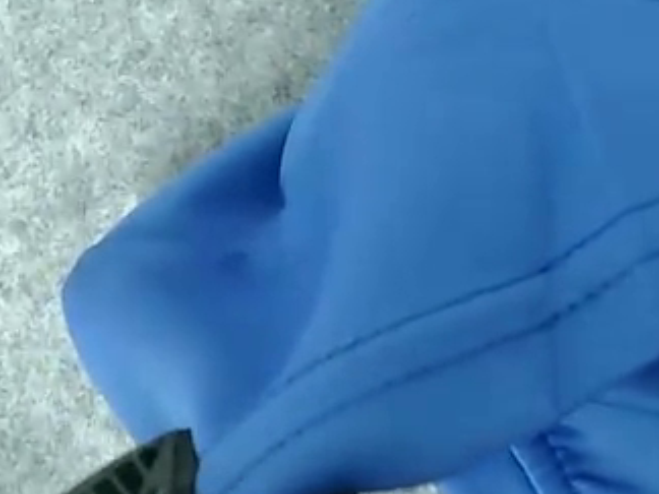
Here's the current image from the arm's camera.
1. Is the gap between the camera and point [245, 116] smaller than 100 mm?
No.
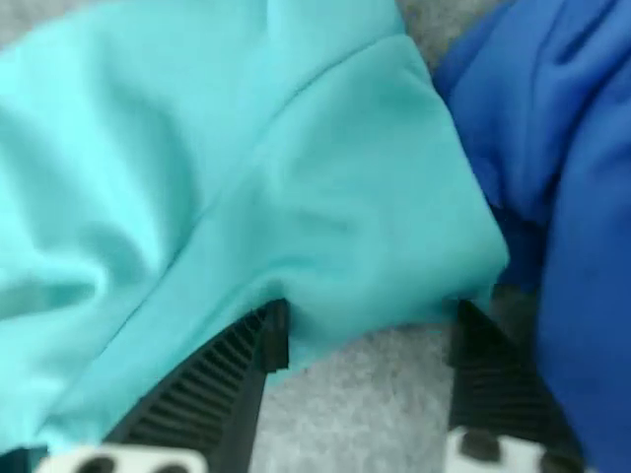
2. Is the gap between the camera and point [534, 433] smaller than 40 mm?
No.
